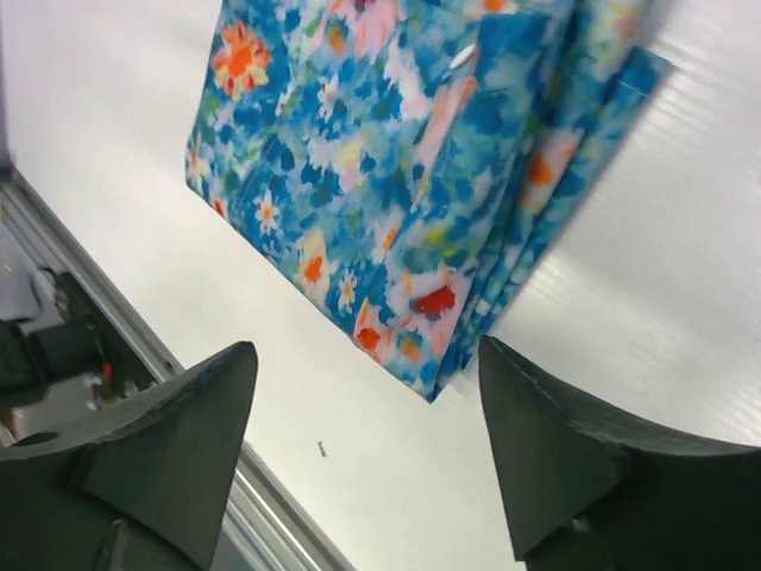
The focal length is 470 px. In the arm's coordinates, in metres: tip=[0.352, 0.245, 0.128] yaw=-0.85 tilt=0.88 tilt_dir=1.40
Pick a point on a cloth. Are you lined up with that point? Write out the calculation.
Cloth: at (365, 154)
Spot straight below the gripper: (487, 295)
Error right in the picture ≈ -0.056 m
Error up in the picture ≈ 0.065 m
Picture right, in the arm's axes = (cos(yaw), sin(yaw)) = (cos(-0.85), sin(-0.85)) = (0.660, -0.751)
Picture up, in the arm's axes = (-sin(yaw), cos(yaw)) = (0.751, 0.660)
Move = error right * picture right + error up * picture up = -0.056 * (0.660, -0.751) + 0.065 * (0.751, 0.660) = (0.012, 0.085) m
New position = tip + move = (0.352, 0.245) + (0.012, 0.085) = (0.364, 0.330) m
Distance to move = sqrt(0.012^2 + 0.085^2) = 0.086 m
Lined up (within 0.02 m)? 0.086 >= 0.02, so no
